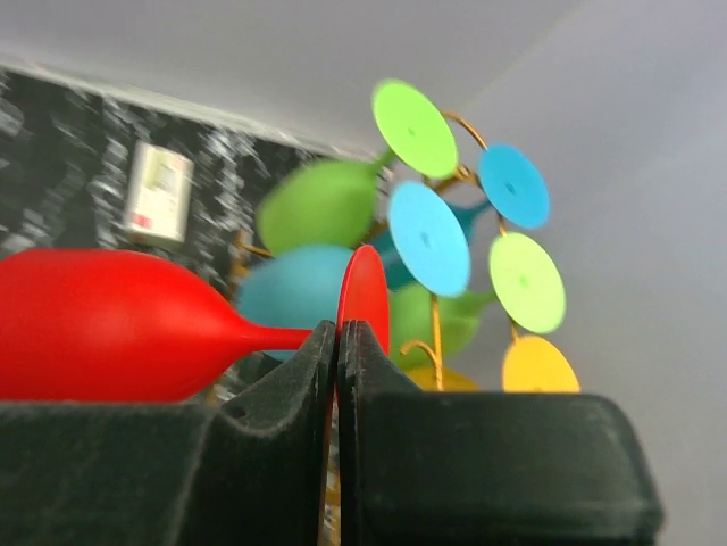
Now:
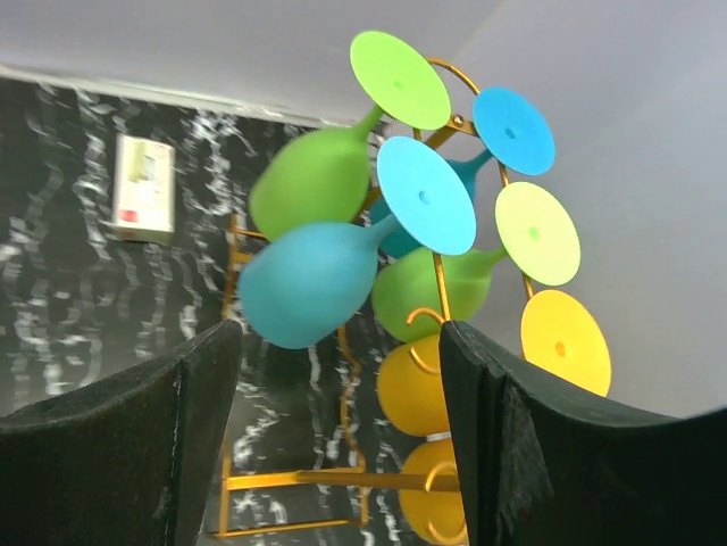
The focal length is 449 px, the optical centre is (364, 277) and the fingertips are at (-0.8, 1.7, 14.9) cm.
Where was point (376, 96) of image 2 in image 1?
[392, 142]
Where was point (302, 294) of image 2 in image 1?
[302, 313]
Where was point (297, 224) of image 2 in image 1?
[302, 244]
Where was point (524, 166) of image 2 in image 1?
[520, 219]
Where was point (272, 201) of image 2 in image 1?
[280, 222]
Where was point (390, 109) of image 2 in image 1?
[403, 155]
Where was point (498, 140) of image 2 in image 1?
[498, 193]
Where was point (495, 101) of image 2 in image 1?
[500, 158]
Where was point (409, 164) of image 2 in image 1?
[416, 207]
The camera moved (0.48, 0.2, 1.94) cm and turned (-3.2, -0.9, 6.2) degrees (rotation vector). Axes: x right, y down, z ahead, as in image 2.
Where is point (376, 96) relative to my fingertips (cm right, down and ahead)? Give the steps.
Match in image 1: (392, 142)
Lens distortion: small, but the point shifts too little to triangulate reliably
Depth ≈ 25.5 cm
Right of the camera = (x − centre x) × depth / focal length = (376 − 364) × 25.5 / 449 = 0.7 cm
Down from the camera = (y − centre y) × depth / focal length = (96 − 277) × 25.5 / 449 = -10.3 cm
From the fingertips = (right, down, depth) − fingertips = (0.7, -10.3, 25.5) − (-0.8, 1.7, 14.9) = (1.5, -12.0, 10.6) cm
Would the fingertips close on that exact spot? no
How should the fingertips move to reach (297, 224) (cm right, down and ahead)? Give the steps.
Match in image 1: (302, 244)
Lens distortion: small
Without the rotation = (302, 244) rotated by (3.2, 0.9, -6.2) degrees = (304, 225)
Parallax in x = 304 − 297 = 7 px, too small to triangulate
Depth ≈ 33.8 cm
Right of the camera = (x − centre x) × depth / focal length = (297 − 364) × 33.8 / 449 = -5.0 cm
Down from the camera = (y − centre y) × depth / focal length = (224 − 277) × 33.8 / 449 = -4.0 cm
From the fingertips = (right, down, depth) − fingertips = (-5.0, -4.0, 33.8) − (-0.8, 1.7, 14.9) = (-4.2, -5.7, 18.9) cm
Would the fingertips close on that exact spot? no
